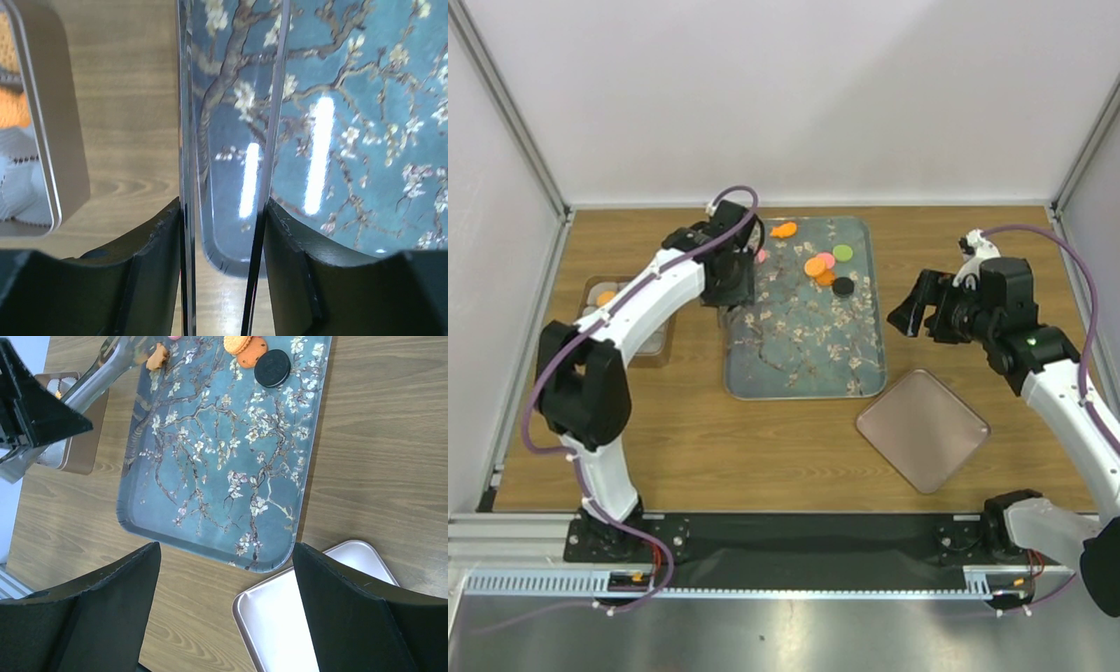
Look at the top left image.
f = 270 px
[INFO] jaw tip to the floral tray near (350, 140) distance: 16.2 cm
